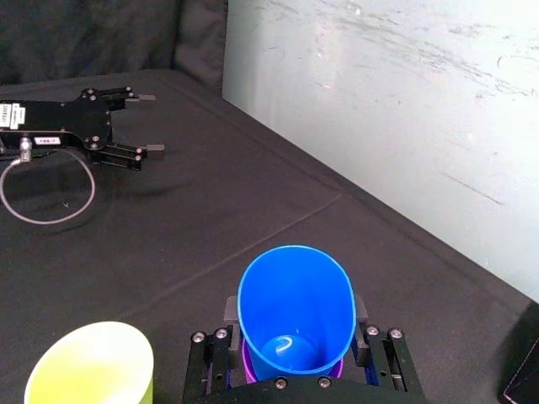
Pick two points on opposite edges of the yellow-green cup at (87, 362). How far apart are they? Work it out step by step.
Actual size ≈ 6.2 cm
Edge pixels: (38, 362), (153, 362)
Apparent size = 153 - 38 = 115 px
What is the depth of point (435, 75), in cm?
61.5
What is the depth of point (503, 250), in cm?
62.2
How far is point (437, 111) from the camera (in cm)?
63.5
